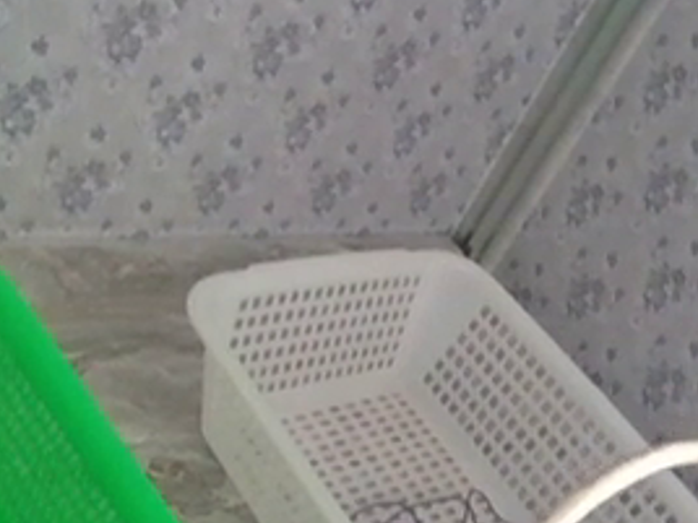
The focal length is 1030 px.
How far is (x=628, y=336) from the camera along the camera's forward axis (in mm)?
919

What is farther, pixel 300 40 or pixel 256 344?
pixel 300 40

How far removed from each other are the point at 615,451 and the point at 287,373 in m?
0.227

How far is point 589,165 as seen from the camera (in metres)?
0.951

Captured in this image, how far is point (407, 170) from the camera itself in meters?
0.934

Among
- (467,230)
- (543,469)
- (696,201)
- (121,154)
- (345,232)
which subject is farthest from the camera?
(467,230)

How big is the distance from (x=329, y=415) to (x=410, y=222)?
0.317 m

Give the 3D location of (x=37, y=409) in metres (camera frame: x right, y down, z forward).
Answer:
(-0.158, 0.076, 0.517)

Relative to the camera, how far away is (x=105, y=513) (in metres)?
0.485

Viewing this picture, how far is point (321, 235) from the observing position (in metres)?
0.923

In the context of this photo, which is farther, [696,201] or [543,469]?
[696,201]

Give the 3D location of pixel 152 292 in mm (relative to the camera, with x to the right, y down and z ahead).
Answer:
(-144, 24, 752)

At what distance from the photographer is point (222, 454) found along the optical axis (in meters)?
0.628

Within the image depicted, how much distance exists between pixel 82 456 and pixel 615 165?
0.598 m

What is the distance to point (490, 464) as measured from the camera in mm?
730

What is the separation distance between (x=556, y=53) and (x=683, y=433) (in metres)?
0.354

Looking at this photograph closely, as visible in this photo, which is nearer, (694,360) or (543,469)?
(543,469)

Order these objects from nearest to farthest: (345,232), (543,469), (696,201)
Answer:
(543,469) → (696,201) → (345,232)

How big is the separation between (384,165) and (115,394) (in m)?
0.359

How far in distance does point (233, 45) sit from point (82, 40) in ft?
0.365

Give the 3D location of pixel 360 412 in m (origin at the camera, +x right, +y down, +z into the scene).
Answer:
(0.008, 0.110, 0.734)

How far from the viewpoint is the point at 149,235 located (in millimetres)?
816

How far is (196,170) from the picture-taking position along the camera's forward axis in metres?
0.806
